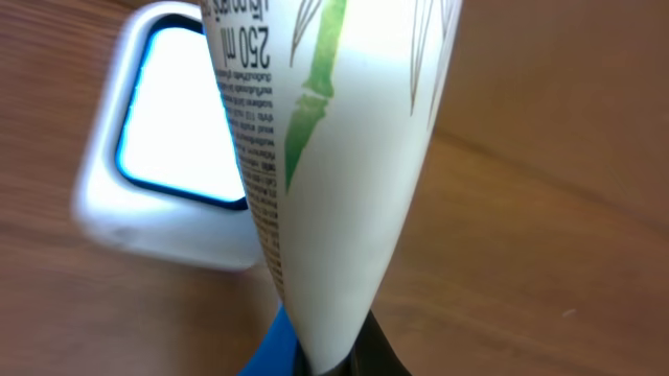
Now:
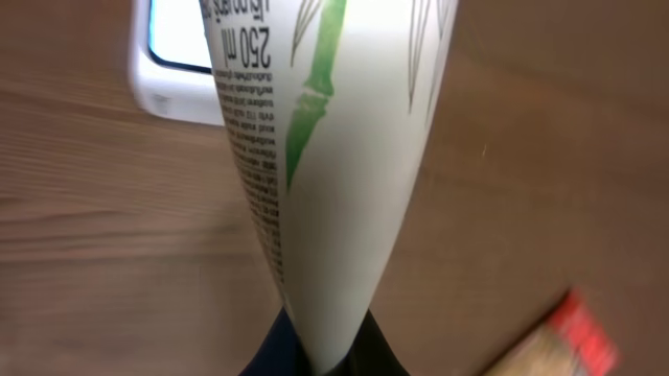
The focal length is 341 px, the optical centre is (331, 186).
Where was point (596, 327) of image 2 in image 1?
out of view
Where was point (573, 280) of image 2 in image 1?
out of view
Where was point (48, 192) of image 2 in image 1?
out of view
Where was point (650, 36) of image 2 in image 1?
out of view
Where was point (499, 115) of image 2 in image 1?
[585, 268]
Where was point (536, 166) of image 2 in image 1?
[636, 346]
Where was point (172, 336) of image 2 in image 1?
out of view
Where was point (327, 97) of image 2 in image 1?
moved
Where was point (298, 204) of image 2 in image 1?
moved
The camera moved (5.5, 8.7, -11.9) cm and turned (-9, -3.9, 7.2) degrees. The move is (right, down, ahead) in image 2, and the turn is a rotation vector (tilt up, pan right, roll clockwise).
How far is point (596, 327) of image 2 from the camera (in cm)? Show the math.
Same point in image 1: out of view, so can't triangulate
Depth by eye ≈ 39.7 cm
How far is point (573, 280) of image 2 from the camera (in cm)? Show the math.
Same point in image 1: out of view, so can't triangulate
Depth by eye ≈ 40.7 cm
